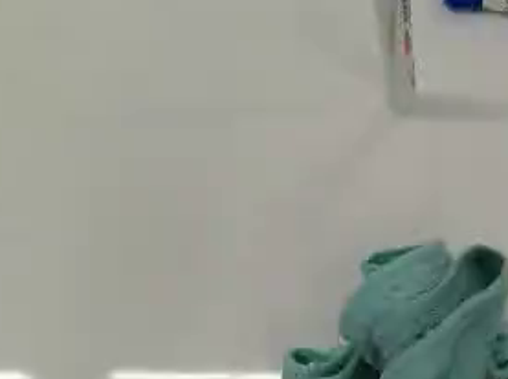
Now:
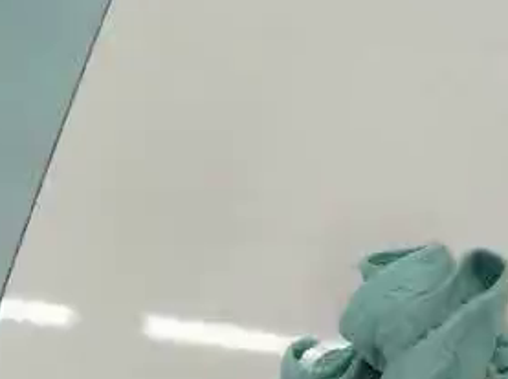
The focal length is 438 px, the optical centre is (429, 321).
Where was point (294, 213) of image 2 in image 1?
[73, 315]
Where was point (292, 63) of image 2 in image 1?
[77, 156]
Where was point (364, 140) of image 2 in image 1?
[147, 228]
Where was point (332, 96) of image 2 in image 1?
[116, 186]
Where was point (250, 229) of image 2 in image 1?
[28, 338]
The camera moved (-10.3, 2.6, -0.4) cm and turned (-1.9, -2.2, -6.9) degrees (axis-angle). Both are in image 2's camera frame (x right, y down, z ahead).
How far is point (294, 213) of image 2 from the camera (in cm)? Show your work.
In image 1: (73, 315)
Lens distortion: small
With the camera's turn undone = (73, 315) rotated by (1.9, 2.2, 6.9) degrees = (103, 260)
Parallax in x = 103 - 294 = -191 px
Pixels from centre = 103 - 429 = -326 px
Depth = (focal length * move right - pixels from centre * move ahead) / parallax = (438 * (-10.3) - (-326) * (-0.4)) / (-191) = (-4511.4 - 130.4) / (-191) = -4641.8 / (-191) = 24.3 cm
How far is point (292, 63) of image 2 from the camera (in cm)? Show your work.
In image 1: (77, 156)
Lens distortion: too large to triangulate
Depth by eye ≈ 26.6 cm
